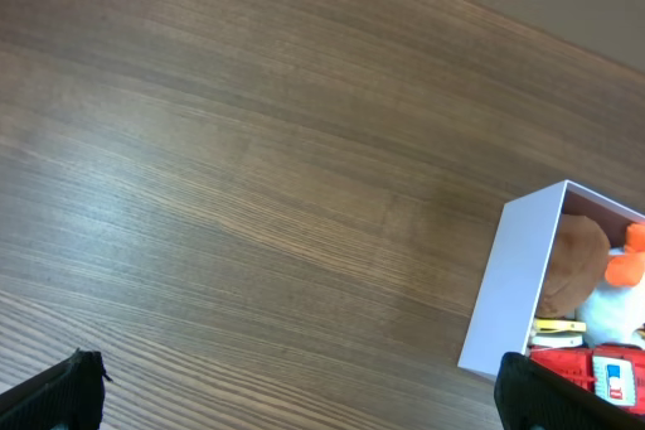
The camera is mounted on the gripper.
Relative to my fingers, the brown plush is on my right.
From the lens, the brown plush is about 36 cm away.
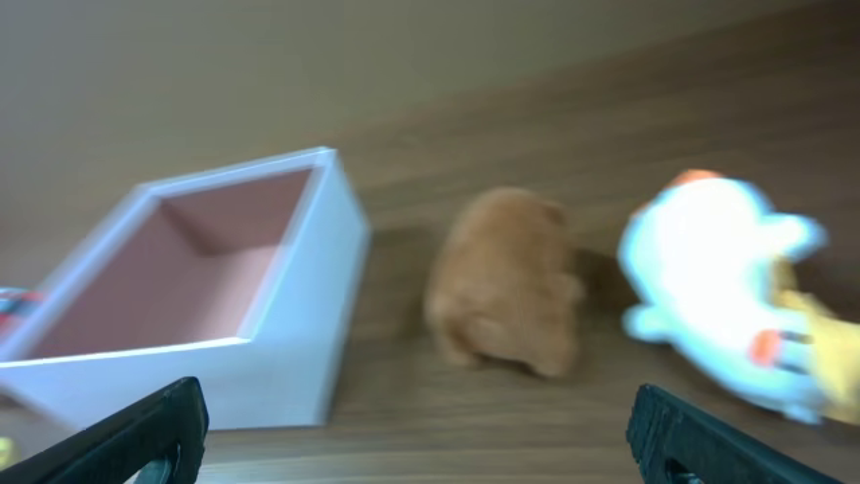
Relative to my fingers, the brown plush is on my right.
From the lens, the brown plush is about 23 cm away.
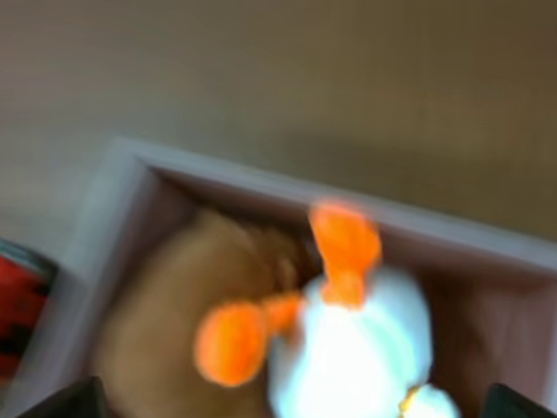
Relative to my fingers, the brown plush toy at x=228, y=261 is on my left.
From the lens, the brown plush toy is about 19 cm away.
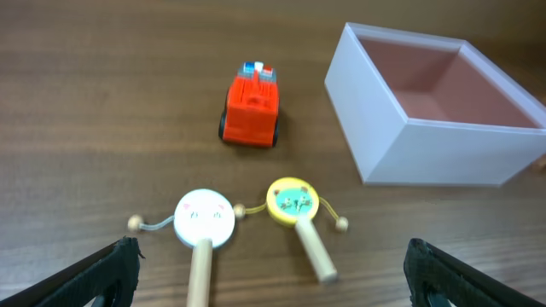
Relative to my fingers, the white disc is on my left.
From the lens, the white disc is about 23 cm away.
